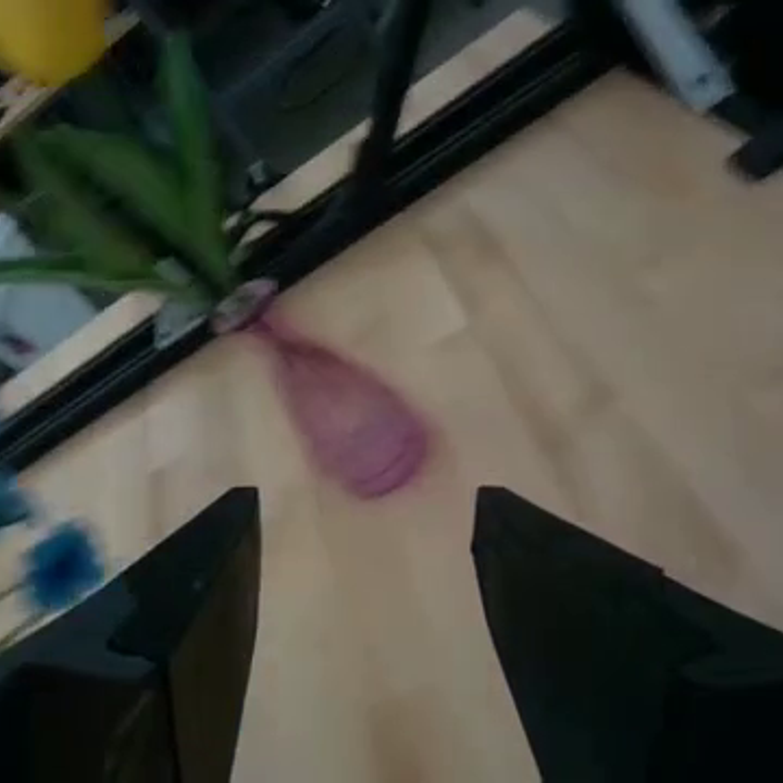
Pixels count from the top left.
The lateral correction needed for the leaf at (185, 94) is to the left.
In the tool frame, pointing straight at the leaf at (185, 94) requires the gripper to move up.
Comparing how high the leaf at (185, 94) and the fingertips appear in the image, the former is higher.
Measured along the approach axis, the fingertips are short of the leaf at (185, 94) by 19.4 cm.
